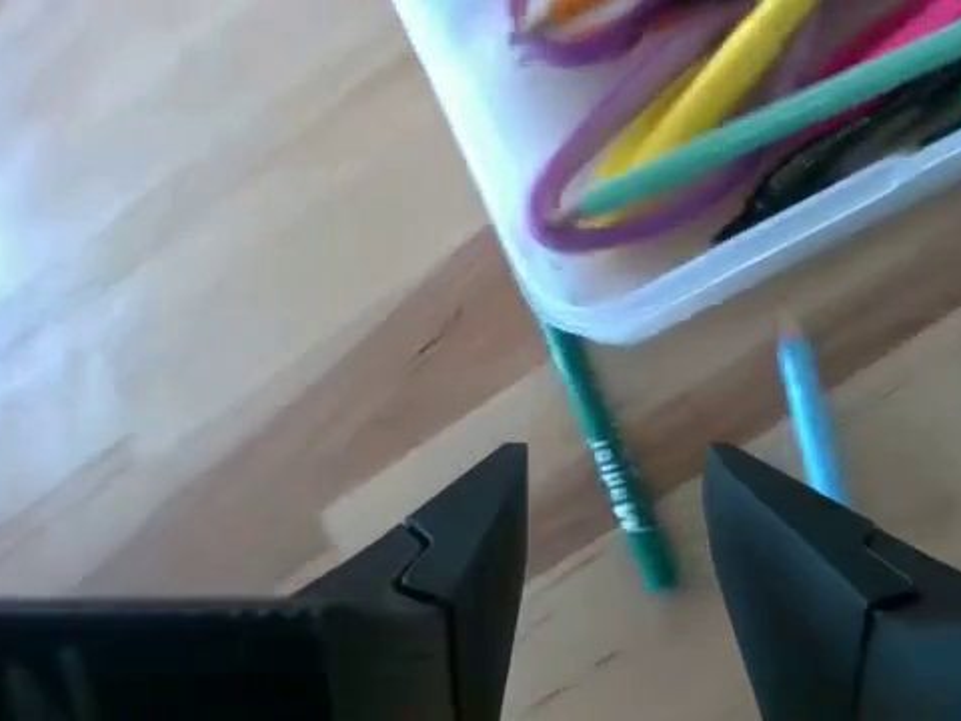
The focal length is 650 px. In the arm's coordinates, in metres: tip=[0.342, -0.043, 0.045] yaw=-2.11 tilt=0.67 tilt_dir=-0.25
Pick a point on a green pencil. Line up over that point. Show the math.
Green pencil: pixel (607, 471)
Spot straight below the gripper: (653, 500)
Offset right in the picture ~ -0.010 m
Offset up in the picture ~ 0.008 m
Picture right, in the arm's axes = (cos(yaw), sin(yaw)) = (cos(-2.11), sin(-2.11)) = (-0.513, -0.858)
Picture up, in the arm's axes = (-sin(yaw), cos(yaw)) = (0.858, -0.513)
Move = offset right * picture right + offset up * picture up = -0.010 * (-0.513, -0.858) + 0.008 * (0.858, -0.513) = (0.012, 0.004) m
Target = tip + move = (0.342, -0.043) + (0.012, 0.004) = (0.354, -0.039) m
Distance to move = sqrt(0.012**2 + 0.004**2) = 0.013 m
Lined up before the move (within 0.02 m)? 0.013 < 0.02, so yes
